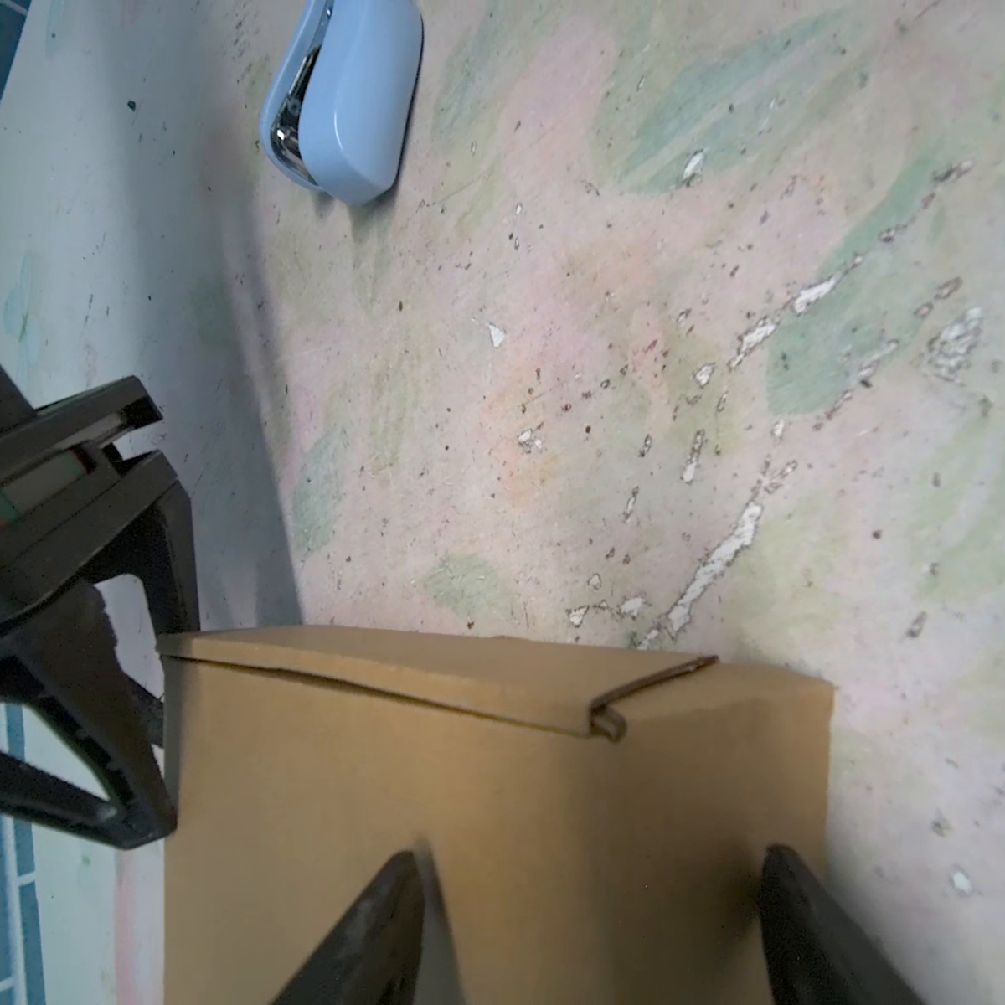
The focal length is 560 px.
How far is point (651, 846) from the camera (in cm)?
7.6
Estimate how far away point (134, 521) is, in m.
0.151
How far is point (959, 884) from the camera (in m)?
0.097
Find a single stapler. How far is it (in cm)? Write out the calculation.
Location: (346, 95)
Endpoints: (273, 80), (411, 108)
Size in the image = √((411 − 273)² + (108 − 80)²) = 141 px
True size ≈ 4.2 cm
Distance from the camera = focal length × true size ÷ size in the image = 560 × 4.2 ÷ 141 = 16.7 cm
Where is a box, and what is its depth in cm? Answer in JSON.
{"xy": [499, 784], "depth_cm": 8.3}
